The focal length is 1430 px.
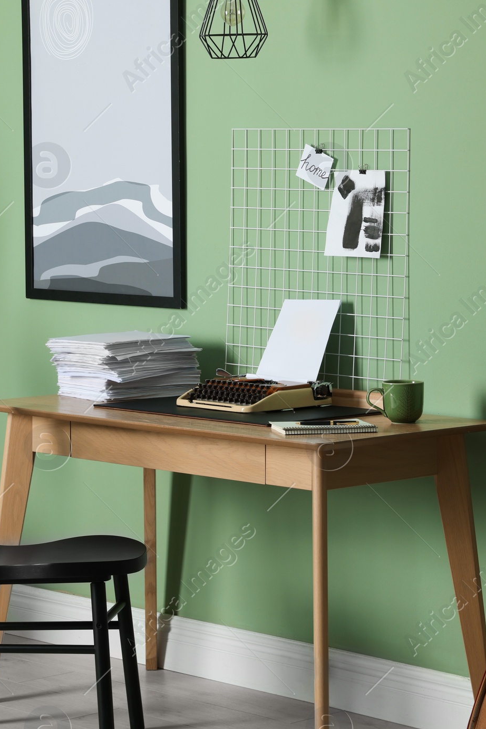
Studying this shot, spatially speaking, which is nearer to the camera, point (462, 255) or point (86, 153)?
point (462, 255)

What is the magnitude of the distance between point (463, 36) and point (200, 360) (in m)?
1.15

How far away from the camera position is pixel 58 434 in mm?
3548

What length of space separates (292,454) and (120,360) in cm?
72

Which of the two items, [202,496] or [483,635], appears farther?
[202,496]

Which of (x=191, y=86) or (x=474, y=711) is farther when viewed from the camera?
(x=191, y=86)

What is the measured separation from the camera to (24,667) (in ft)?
13.1

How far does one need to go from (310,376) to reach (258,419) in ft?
1.03

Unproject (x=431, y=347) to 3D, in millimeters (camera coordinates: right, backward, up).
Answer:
(449, -3421, 41)

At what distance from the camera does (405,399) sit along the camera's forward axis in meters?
3.23

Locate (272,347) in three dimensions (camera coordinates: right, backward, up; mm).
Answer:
(74, -3634, 42)

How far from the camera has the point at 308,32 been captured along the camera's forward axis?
11.8 ft

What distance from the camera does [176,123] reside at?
3881mm

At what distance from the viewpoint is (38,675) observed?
12.8 feet

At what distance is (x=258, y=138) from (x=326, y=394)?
741 millimetres

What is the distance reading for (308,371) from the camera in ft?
11.5

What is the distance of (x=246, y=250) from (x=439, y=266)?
60 cm

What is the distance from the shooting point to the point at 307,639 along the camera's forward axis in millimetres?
3716

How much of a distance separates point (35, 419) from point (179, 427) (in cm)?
55

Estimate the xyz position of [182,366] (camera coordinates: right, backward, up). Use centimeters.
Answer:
(-16, -374, -1)

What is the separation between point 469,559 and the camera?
3.29 metres
